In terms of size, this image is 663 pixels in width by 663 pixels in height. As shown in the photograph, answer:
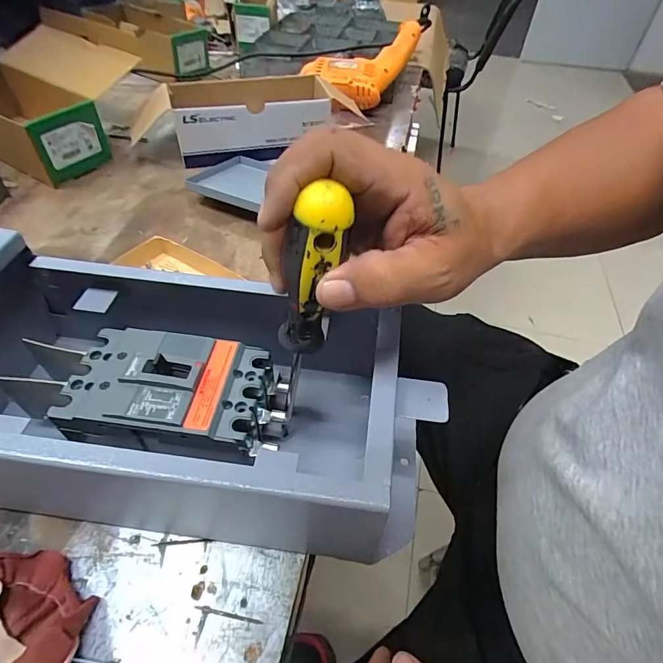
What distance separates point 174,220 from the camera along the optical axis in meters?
0.52

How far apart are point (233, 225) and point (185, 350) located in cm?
28.1

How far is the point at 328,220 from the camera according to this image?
0.19 m

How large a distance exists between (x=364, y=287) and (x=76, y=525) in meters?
0.26

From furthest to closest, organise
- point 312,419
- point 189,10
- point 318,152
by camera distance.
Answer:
point 189,10 > point 312,419 > point 318,152

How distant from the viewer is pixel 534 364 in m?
0.51

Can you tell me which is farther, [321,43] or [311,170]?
[321,43]

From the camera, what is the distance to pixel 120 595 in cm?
26.4

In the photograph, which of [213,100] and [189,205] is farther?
[213,100]

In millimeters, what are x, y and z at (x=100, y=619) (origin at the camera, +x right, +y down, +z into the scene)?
(-140, 175, 256)

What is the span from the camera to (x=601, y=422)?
10.45 inches

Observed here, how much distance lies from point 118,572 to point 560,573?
27.4 cm

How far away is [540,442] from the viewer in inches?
11.83

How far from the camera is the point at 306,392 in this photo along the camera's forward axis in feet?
1.19

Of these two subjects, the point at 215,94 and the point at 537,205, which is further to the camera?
the point at 215,94

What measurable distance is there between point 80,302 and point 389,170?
25.2 centimetres

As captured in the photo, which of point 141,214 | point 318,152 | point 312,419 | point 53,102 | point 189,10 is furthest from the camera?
point 189,10

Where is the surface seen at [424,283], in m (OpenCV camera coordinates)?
(0.045, -0.023, 0.206)

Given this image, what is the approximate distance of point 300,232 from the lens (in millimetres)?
197

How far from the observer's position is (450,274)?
0.21 metres

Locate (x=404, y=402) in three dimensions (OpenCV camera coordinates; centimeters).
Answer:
(4.5, 4.4, 26.0)

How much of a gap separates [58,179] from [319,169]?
0.53m

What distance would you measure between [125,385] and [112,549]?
112mm
